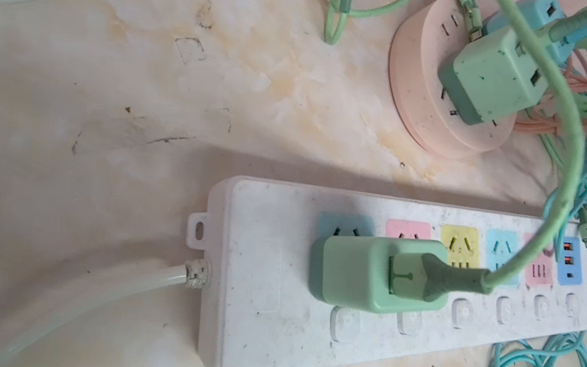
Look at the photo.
**So how far is the surface at (496, 208) from the surface at (181, 53)?**
About 24.8 cm

**How much farther from the camera is the surface at (531, 183) than the surface at (62, 32)?**
About 15.4 cm

**How far from the camera would you say the surface at (186, 124) is?**
About 18.8 cm

**Which has the larger distance to the camera, the surface at (496, 208) or the surface at (181, 53)?**
The surface at (496, 208)

